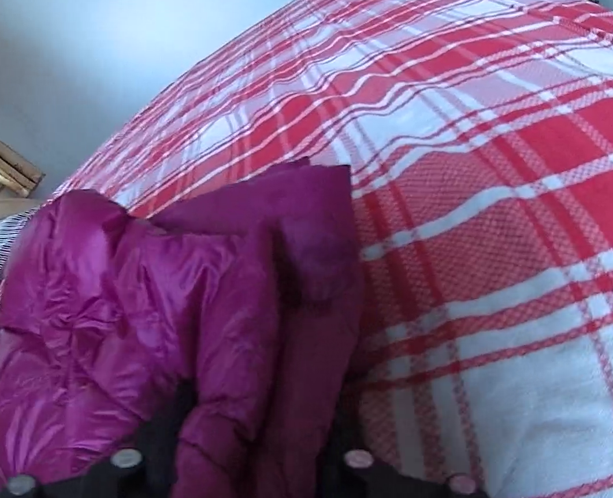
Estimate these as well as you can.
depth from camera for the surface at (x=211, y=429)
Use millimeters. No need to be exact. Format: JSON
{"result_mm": 80}
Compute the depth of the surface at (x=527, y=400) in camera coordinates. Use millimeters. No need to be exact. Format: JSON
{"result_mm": 79}
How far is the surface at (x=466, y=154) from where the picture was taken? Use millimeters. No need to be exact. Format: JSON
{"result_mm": 149}
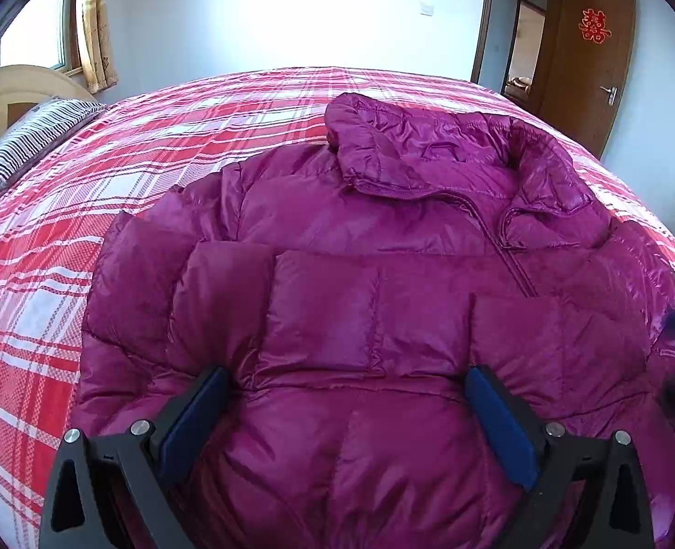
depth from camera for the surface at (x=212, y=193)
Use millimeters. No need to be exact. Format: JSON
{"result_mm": 159}
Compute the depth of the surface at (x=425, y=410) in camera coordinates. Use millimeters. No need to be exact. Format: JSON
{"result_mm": 90}
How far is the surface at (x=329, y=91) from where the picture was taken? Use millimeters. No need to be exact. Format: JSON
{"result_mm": 469}
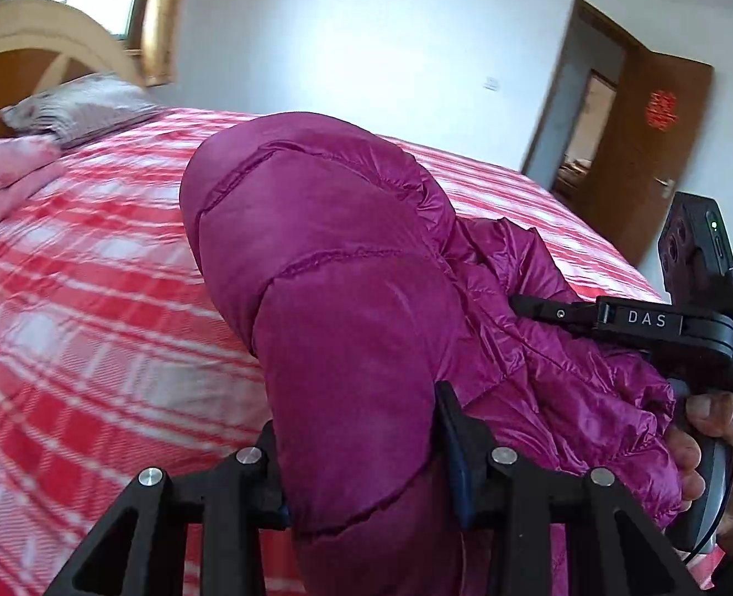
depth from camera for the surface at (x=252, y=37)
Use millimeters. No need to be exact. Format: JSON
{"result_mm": 1592}
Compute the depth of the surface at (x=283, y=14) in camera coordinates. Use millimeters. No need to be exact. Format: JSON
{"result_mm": 1519}
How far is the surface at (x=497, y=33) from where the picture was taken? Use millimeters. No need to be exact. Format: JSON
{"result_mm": 1636}
